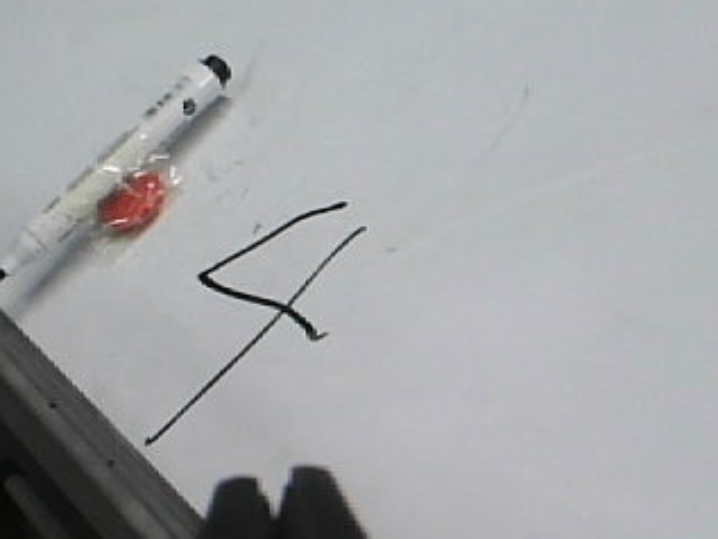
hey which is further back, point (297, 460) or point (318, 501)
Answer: Point (297, 460)
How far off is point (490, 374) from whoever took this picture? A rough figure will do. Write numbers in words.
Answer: Thirteen inches
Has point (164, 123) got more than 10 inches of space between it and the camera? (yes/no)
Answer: Yes
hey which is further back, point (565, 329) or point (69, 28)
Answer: Point (69, 28)
